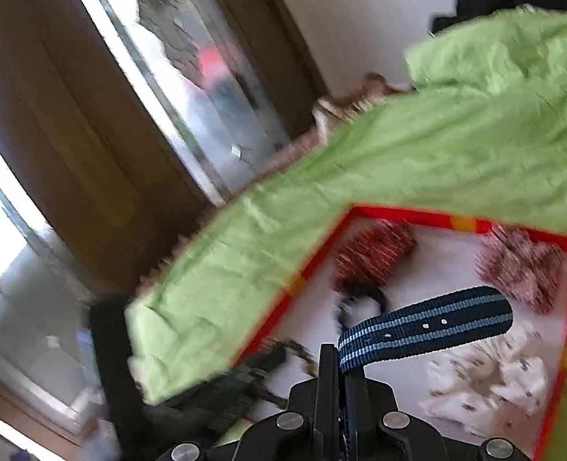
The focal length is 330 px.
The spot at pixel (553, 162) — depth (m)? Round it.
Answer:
0.33m
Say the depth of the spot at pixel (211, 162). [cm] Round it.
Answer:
103cm
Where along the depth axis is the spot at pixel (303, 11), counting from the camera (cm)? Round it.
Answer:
104cm
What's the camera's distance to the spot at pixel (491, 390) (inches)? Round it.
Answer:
6in
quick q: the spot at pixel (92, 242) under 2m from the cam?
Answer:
yes
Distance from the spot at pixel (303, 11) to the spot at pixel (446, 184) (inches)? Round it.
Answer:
40in
